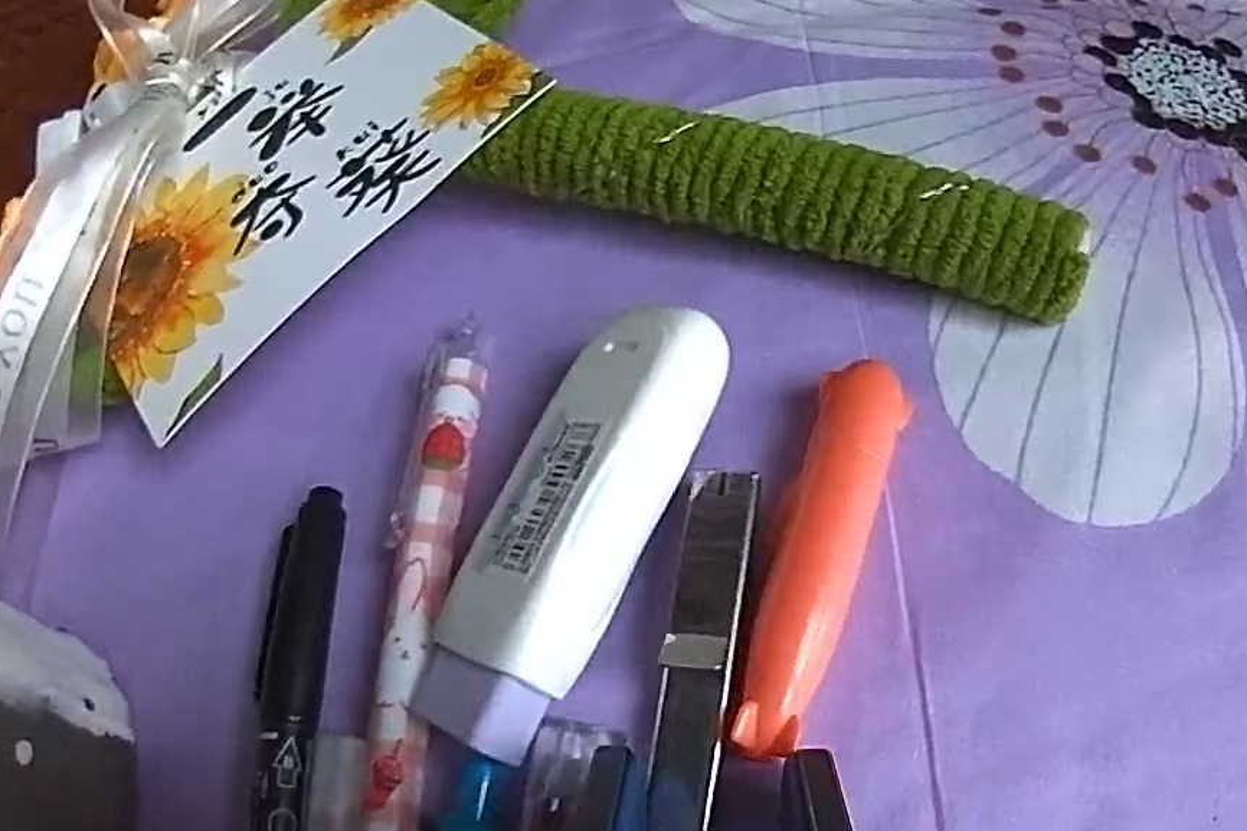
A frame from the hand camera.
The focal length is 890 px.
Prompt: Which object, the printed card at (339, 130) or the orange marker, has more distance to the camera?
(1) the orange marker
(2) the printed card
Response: 2

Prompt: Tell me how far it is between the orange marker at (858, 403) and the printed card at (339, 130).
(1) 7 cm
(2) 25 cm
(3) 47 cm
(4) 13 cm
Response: 4

